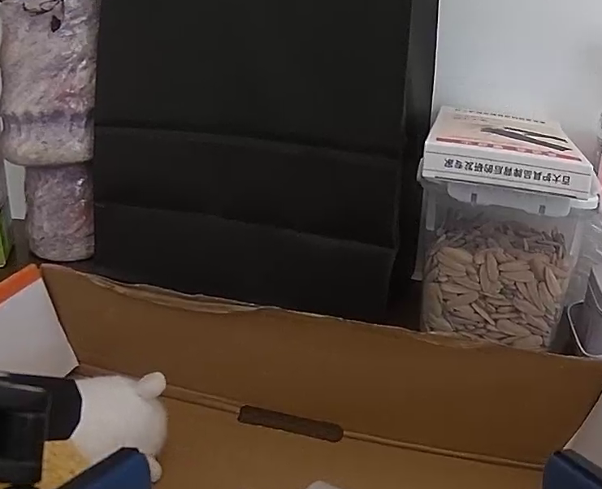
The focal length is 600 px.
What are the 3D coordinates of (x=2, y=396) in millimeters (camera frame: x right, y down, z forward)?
(-64, 30, 114)

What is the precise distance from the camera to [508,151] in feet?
1.06

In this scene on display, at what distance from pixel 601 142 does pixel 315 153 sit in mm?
216

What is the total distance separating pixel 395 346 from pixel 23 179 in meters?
0.44

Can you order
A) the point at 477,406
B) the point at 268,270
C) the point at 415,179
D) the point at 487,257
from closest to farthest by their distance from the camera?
the point at 477,406 < the point at 487,257 < the point at 415,179 < the point at 268,270

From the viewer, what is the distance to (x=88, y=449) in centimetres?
23.2

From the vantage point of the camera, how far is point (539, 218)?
0.36 m

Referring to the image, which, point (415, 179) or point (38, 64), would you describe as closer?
point (415, 179)

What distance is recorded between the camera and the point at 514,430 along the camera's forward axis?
0.916 feet

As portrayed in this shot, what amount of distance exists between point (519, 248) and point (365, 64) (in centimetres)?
15.5

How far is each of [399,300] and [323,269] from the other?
61mm

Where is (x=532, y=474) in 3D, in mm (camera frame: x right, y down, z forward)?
(118, 117, 277)

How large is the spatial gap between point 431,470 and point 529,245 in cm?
16.7

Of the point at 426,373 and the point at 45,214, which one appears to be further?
the point at 45,214

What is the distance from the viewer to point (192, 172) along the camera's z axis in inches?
17.64

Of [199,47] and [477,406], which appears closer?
[477,406]

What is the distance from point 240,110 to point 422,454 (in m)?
0.26

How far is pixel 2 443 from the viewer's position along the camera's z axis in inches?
4.42

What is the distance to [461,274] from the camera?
1.272 feet

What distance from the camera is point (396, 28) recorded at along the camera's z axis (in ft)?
1.17

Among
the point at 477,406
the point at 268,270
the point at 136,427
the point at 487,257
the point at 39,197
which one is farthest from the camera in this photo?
the point at 39,197

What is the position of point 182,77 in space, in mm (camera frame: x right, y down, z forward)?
(-88, -124, 431)

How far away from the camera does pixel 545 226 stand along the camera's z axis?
36.5 cm
